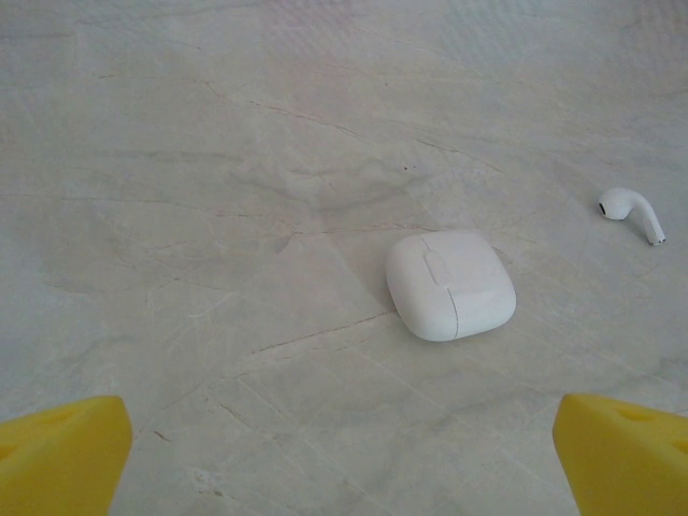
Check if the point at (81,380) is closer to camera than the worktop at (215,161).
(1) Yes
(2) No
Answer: (1) Yes
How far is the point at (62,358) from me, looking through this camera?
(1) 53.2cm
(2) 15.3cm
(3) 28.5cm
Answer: (2) 15.3cm
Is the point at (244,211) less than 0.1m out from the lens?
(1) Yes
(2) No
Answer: (2) No
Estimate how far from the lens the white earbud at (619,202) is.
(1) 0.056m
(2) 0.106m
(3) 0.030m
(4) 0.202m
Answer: (4) 0.202m
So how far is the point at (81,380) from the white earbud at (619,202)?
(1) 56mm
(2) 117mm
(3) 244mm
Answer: (3) 244mm
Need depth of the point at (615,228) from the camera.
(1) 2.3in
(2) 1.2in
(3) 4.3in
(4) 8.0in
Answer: (4) 8.0in
